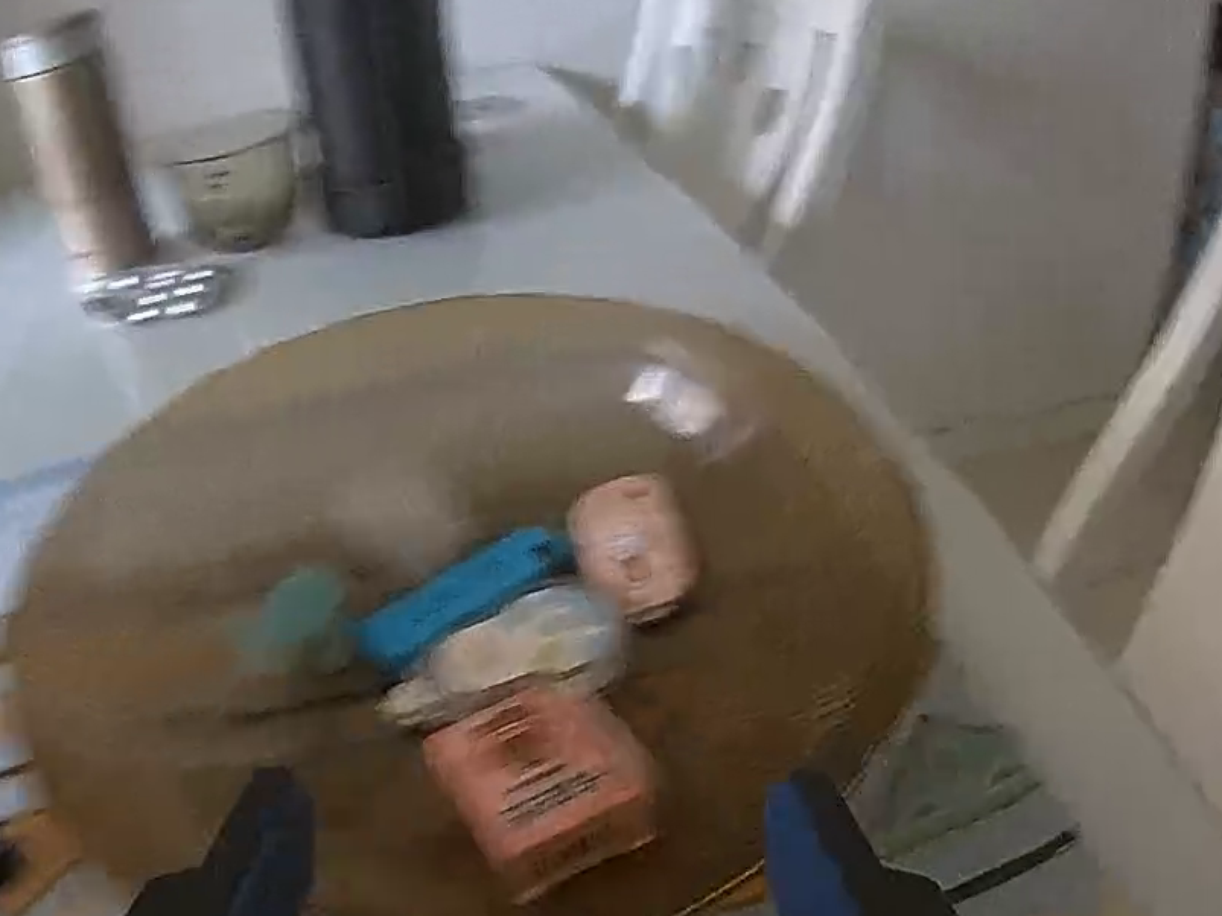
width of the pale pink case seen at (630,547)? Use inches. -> about 1.6 inches
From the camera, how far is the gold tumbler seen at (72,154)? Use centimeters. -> about 53.3 centimeters
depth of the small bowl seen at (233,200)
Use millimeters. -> about 565 millimeters
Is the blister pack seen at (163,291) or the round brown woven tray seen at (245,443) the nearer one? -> the round brown woven tray
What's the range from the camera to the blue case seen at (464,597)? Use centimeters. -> about 31.7 centimeters
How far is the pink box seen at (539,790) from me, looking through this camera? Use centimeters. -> about 24.3 centimeters
